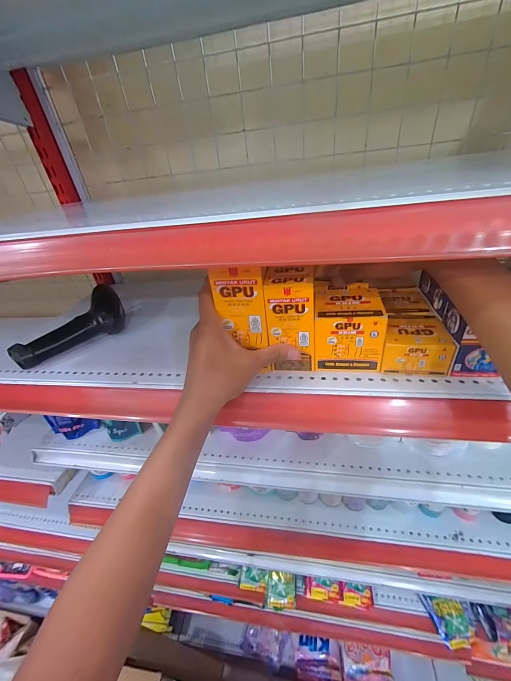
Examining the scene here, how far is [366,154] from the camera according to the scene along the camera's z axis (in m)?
0.48

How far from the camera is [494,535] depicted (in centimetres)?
44.8

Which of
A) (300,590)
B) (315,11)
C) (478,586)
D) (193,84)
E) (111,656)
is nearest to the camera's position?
(111,656)

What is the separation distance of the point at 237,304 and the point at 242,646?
1.36 m

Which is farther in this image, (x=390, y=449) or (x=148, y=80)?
(x=148, y=80)

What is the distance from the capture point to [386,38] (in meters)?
0.40

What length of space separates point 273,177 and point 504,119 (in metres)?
0.36

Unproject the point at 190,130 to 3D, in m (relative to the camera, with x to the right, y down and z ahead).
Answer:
(-0.114, -0.369, 0.499)

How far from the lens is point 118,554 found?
0.24 metres

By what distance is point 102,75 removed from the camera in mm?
471

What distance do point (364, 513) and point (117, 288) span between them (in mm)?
724

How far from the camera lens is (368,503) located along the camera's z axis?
0.50 m

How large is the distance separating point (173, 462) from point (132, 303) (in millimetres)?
382

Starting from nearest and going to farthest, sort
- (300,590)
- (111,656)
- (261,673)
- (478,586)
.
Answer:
(111,656), (478,586), (300,590), (261,673)

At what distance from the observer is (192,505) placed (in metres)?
0.54

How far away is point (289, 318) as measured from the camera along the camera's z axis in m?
0.29

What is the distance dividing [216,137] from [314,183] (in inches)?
7.46

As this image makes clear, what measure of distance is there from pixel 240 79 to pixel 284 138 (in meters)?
0.11

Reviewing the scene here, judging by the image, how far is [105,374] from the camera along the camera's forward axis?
1.228 feet

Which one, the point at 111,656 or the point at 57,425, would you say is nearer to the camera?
the point at 111,656

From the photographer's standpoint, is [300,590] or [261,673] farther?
[261,673]

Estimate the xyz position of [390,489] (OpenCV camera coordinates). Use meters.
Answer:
(0.186, 0.206, 0.388)

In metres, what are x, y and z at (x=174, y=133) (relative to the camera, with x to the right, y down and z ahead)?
(-0.144, -0.369, 0.506)
